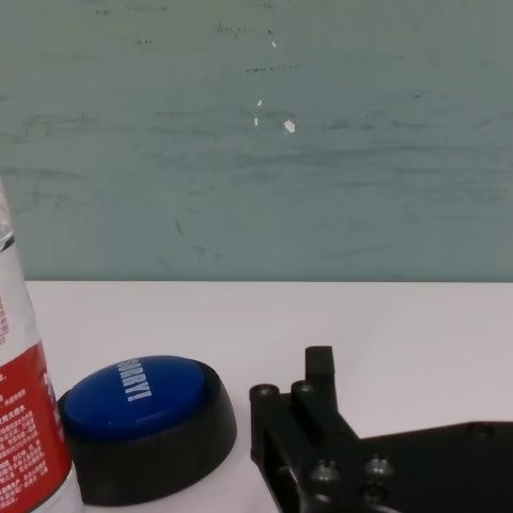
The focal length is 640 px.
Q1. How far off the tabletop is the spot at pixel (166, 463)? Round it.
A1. approx. 2 cm

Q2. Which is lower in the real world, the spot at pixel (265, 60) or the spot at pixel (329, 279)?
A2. the spot at pixel (329, 279)

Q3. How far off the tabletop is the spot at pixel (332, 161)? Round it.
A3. approx. 9 cm

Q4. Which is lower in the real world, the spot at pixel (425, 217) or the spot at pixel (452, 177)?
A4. the spot at pixel (425, 217)

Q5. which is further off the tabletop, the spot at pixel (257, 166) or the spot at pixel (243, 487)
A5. the spot at pixel (257, 166)

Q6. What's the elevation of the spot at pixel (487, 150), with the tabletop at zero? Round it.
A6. approx. 10 cm

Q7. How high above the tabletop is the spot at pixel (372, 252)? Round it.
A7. approx. 2 cm

